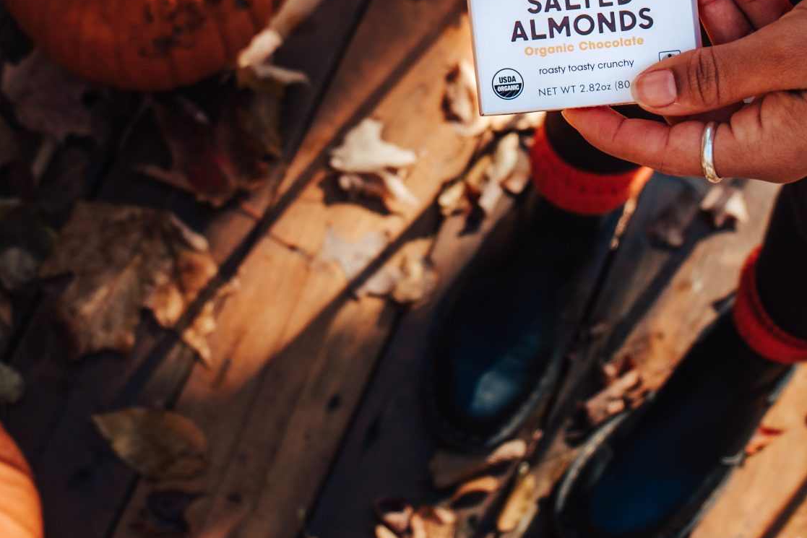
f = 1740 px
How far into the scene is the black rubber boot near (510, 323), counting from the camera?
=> 41 inches
